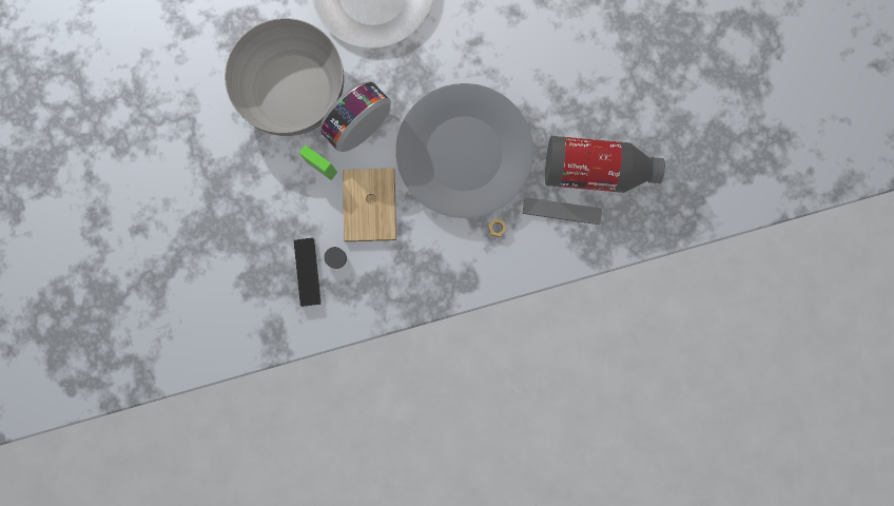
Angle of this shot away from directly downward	6°
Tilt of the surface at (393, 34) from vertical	77°
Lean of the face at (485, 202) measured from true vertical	60°
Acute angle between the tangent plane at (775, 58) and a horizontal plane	0°
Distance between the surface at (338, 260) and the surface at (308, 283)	45 mm
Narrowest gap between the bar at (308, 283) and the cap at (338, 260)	12 mm
